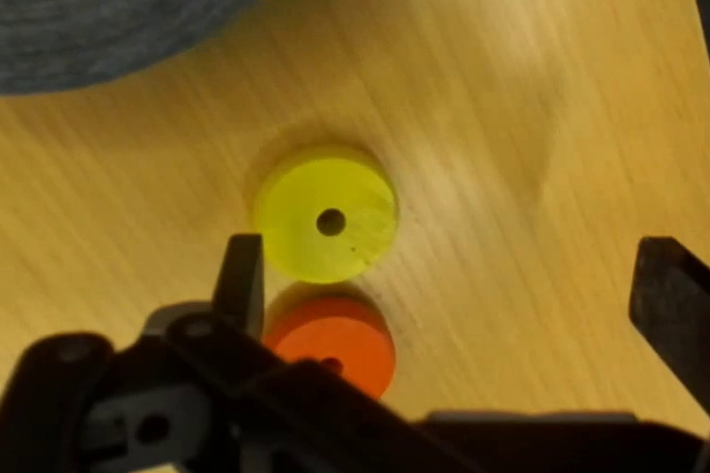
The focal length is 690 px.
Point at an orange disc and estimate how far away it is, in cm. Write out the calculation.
Location: (337, 334)
Opposite edges: (282, 311), (395, 360)
Apparent span = √((395 − 282)² + (360 − 311)²) = 123 px
Real span ≈ 3.5 cm
Distance = focal length × real span / apparent span = 690 × 3.5 / 123 = 19.6 cm
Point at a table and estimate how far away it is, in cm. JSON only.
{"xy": [526, 58], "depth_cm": 17.7}
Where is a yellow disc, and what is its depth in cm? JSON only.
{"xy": [298, 209], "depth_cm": 17.3}
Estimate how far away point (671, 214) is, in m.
0.200
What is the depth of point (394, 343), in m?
0.204
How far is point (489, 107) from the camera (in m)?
0.180
